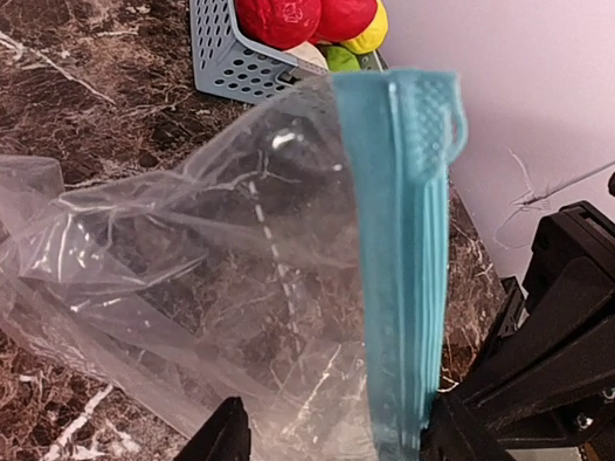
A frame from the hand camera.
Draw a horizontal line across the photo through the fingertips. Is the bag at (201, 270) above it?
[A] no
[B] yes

[B] yes

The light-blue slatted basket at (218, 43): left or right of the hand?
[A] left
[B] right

[A] left

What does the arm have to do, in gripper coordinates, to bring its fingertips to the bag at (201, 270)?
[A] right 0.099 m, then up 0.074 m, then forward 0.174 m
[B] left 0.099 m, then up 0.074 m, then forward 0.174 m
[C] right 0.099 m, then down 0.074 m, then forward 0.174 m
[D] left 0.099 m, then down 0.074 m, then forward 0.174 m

[D] left 0.099 m, then down 0.074 m, then forward 0.174 m

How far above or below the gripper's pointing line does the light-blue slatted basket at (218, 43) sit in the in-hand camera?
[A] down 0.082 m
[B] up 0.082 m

[B] up 0.082 m

